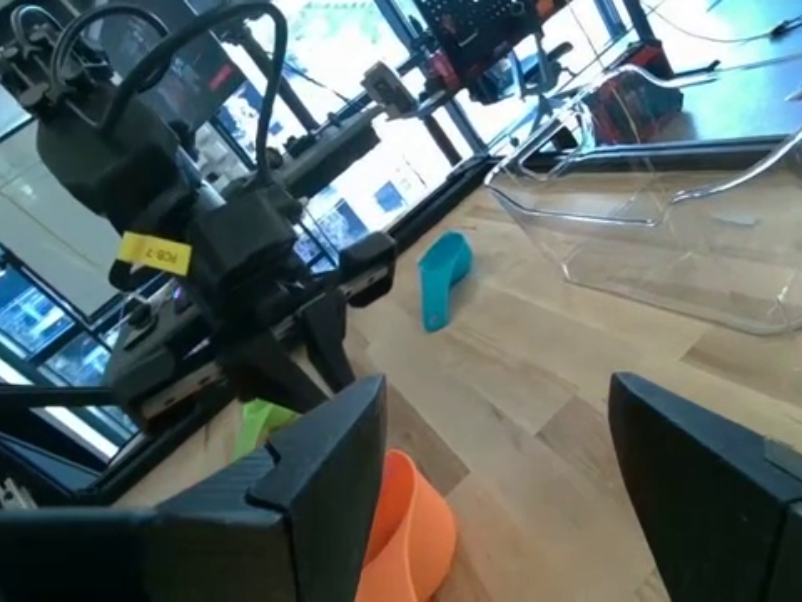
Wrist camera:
**Question:** does the tool need to go right to center on the orange cup at (415, 529)
**Answer:** Nope

**Question:** What's the image-vertical offset of the orange cup at (415, 529) from the gripper's line in the wrist camera?
**Answer:** 15.2 centimeters down

**Question:** What distance is the orange cup at (415, 529) from the camera at?
**Answer:** 27.9 centimeters

